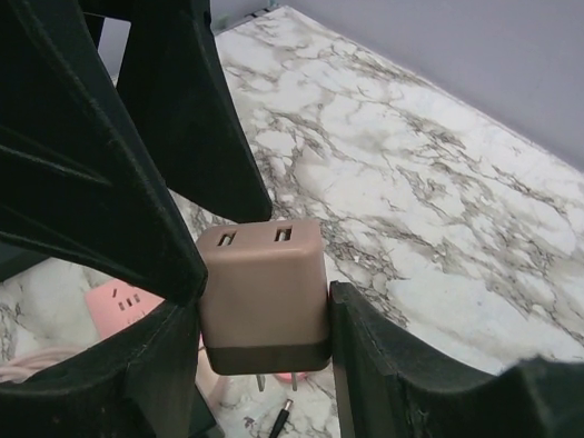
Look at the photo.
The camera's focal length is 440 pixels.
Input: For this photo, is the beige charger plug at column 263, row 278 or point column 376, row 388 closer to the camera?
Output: Looks like point column 376, row 388.
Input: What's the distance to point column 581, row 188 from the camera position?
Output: The depth is 21.0 inches.
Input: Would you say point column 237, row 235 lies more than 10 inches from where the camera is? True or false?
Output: False.
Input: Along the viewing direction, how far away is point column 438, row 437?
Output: 2.0 inches, roughly.
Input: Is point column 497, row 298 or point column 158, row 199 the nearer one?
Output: Point column 158, row 199 is in front.
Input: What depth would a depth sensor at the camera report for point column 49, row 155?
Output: Depth: 4.1 inches.
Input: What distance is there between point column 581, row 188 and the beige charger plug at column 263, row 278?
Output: 21.7 inches or so.
